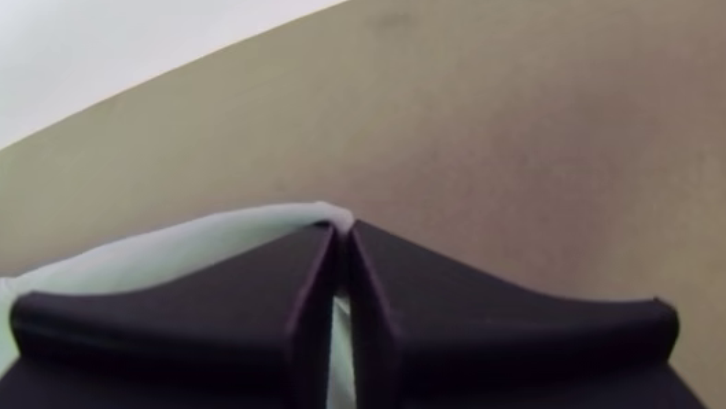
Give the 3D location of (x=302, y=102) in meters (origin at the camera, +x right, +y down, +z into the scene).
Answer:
(-0.037, -0.063, 0.285)

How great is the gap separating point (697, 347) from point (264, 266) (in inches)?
6.49

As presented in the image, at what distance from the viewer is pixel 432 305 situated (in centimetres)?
5.5

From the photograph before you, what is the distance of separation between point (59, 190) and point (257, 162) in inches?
9.42

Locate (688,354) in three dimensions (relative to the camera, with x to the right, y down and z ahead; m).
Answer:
(0.121, 0.064, 0.142)

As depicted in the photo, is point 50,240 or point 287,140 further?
point 50,240

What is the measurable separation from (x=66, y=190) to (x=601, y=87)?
0.422 meters

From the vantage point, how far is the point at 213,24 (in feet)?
1.192

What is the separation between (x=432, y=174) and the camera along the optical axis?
22.5cm

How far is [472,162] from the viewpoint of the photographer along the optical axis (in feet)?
0.715

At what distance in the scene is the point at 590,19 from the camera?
0.218 m

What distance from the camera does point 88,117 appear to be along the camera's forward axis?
41.3 centimetres

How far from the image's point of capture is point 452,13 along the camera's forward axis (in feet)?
0.867

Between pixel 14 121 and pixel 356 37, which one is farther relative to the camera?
pixel 14 121

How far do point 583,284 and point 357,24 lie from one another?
21.6 cm

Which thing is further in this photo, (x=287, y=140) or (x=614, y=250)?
(x=287, y=140)

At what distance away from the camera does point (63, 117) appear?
469 mm
